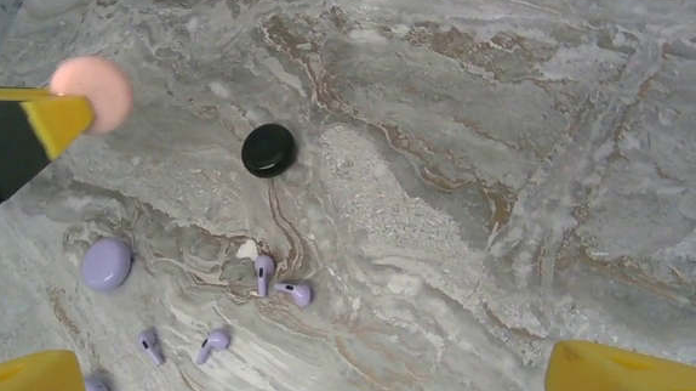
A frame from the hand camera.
Q1. How wide is the black disc where the fingers would close on it? No need to be exact. Write can't see it for anything that's not in the picture.
A1. 5 centimetres

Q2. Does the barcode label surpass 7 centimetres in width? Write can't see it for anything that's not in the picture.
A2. can't see it

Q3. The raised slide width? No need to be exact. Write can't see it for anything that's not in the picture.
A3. can't see it

